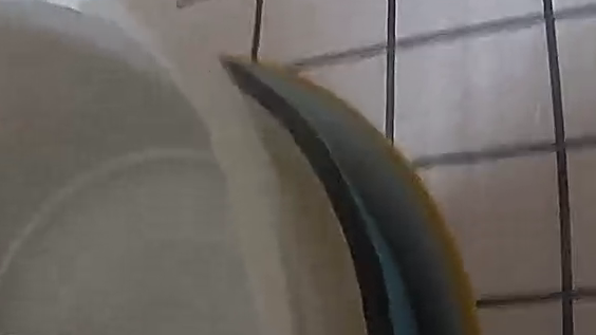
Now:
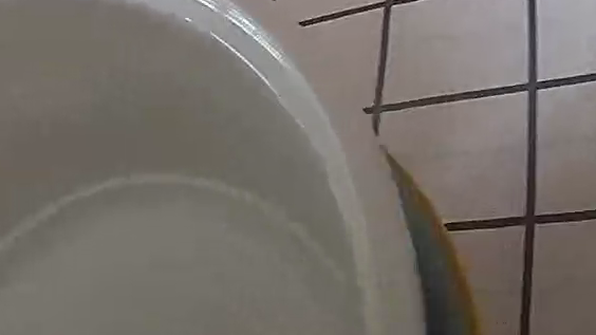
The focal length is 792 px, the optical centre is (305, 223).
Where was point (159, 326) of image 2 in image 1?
[44, 273]
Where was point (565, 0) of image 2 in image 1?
out of view
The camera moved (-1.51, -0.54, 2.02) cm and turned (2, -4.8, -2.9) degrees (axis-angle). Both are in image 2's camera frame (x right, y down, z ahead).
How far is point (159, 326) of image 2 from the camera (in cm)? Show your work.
In image 1: (44, 273)
Lens distortion: too large to triangulate
Depth ≈ 14.5 cm
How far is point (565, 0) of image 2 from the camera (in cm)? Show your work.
In image 1: out of view, so can't triangulate
Depth ≈ 21.3 cm
